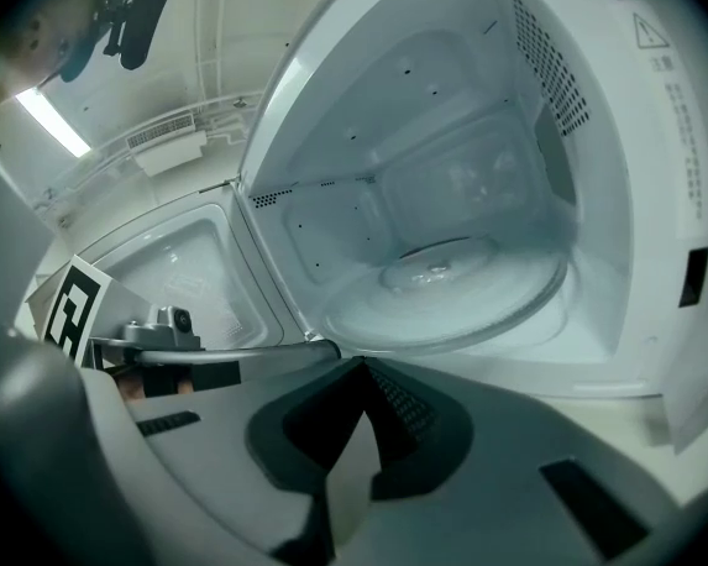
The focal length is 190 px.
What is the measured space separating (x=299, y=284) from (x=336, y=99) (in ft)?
0.691

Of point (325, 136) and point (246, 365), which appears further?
point (325, 136)

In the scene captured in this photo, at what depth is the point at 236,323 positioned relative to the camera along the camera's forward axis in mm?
215

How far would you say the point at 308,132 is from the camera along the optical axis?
0.131 m

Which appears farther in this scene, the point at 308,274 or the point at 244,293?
the point at 308,274

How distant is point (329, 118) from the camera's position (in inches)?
5.20

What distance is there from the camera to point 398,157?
0.289 meters

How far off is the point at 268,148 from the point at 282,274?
148 mm

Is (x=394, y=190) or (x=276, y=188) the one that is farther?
(x=394, y=190)

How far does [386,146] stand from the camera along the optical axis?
25.4 cm

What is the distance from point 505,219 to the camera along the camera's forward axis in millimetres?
234

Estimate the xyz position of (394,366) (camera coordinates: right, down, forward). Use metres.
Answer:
(0.021, 0.044, 0.092)

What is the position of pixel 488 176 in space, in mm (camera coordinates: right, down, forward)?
(208, -164, 221)

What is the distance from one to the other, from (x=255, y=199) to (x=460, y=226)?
0.332 meters

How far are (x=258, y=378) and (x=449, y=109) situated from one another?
0.326 metres

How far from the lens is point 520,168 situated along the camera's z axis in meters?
0.178

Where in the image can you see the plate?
[461, 287]

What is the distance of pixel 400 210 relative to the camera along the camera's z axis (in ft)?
1.180
